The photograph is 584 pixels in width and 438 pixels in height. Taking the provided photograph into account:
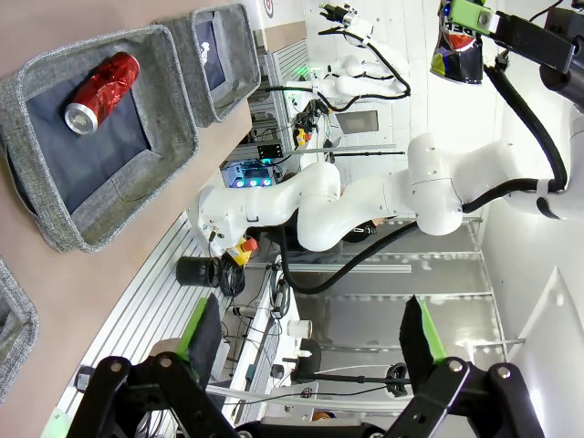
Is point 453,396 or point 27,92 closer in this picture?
point 453,396

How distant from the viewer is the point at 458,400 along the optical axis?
0.089 metres

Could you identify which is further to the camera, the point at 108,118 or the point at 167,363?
the point at 108,118

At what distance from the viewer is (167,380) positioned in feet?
0.284

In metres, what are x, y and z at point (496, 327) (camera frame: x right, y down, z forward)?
(2.055, 1.061, 2.829)

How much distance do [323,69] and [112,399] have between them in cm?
275.5

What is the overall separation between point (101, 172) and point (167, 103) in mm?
160

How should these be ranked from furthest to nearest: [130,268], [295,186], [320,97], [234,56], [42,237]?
[320,97], [295,186], [234,56], [130,268], [42,237]

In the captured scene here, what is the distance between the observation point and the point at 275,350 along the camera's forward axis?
4.083ft

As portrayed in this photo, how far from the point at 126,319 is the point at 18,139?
50.3 centimetres

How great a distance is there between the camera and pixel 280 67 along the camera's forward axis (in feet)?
5.858

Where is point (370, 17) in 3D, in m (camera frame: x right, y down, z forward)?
(0.686, -1.875, 2.580)

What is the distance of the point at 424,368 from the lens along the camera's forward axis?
0.341 feet

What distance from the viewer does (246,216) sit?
2.963 ft

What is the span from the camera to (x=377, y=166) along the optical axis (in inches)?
131.42

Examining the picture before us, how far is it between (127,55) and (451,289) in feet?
11.633

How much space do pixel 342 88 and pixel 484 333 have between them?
2.711 m

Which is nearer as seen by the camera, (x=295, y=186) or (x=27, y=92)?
(x=27, y=92)

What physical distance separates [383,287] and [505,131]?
6.794ft

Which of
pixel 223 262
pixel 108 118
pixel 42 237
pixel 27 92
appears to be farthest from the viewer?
pixel 223 262

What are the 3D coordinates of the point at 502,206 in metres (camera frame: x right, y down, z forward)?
(2.188, -0.171, 3.031)

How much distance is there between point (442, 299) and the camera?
10.408 ft

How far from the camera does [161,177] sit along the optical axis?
480 millimetres
